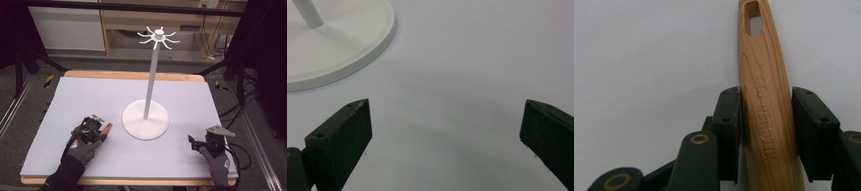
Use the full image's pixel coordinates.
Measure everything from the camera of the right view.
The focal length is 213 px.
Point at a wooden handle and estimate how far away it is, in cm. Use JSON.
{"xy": [769, 103], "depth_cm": 8.7}
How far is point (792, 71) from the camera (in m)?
0.118
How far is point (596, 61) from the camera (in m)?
0.118
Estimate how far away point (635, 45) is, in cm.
12.1
